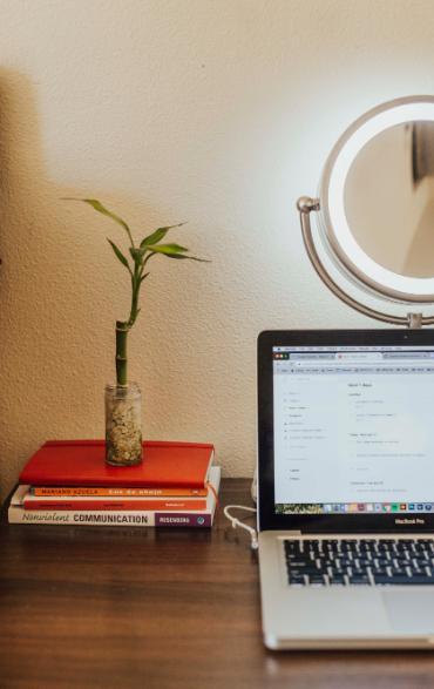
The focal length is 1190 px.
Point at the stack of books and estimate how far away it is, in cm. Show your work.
Position in the image: (116, 490)
Opposite edges: (13, 494), (217, 485)
Span in pixels = √((217 − 13)² + (494 − 485)²) = 204 px
Physical span ≈ 22.9 cm
Depth = focal length × physical span / span in pixels = 1190 × 22.9 / 204 = 133.6 cm
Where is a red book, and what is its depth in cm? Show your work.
Position in the image: (101, 473)
Opposite edges: (21, 471), (211, 461)
Span in pixels = √((211 − 21)² + (471 − 461)²) = 190 px
Physical span ≈ 21.8 cm
Depth = focal length × physical span / span in pixels = 1190 × 21.8 / 190 = 136.5 cm
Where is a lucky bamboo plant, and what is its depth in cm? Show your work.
Position in the image: (124, 389)
Opposite edges: (120, 464), (127, 224)
Span in pixels = √((127 − 120)² + (464 − 224)²) = 240 px
Physical span ≈ 27.4 cm
Depth = focal length × physical span / span in pixels = 1190 × 27.4 / 240 = 135.9 cm
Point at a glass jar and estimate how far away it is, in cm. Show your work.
Position in the image: (123, 425)
Opposite edges: (122, 386), (123, 465)
Span in pixels = √((123 − 122)² + (465 − 386)²) = 79 px
Physical span ≈ 9.0 cm
Depth = focal length × physical span / span in pixels = 1190 × 9.0 / 79 = 135.6 cm
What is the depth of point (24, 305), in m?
1.459
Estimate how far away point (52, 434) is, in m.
1.487
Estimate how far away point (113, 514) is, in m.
1.325
